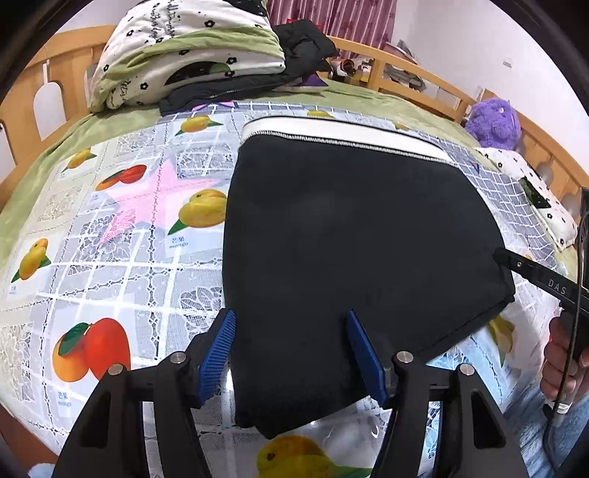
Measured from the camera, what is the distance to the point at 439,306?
12.8 centimetres

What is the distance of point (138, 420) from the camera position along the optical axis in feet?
0.15

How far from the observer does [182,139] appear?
302 millimetres

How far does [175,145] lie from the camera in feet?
0.95

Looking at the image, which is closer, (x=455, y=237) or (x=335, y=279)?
(x=335, y=279)

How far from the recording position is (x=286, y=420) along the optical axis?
8.6cm

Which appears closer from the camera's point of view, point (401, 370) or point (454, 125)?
point (401, 370)

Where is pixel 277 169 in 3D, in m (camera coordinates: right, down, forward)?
(-0.013, -0.078, 0.195)

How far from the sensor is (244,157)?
20.7 centimetres

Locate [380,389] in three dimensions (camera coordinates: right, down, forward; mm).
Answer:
(31, 46, 64)

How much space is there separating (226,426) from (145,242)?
0.535ft

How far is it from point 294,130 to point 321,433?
0.28 meters

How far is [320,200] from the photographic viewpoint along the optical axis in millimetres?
177

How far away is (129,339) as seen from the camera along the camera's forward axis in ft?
0.39

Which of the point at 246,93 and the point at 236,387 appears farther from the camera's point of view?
the point at 246,93

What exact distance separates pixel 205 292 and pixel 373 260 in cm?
12.0

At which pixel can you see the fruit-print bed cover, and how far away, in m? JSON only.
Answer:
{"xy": [110, 265], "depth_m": 0.152}

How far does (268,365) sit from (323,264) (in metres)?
0.07
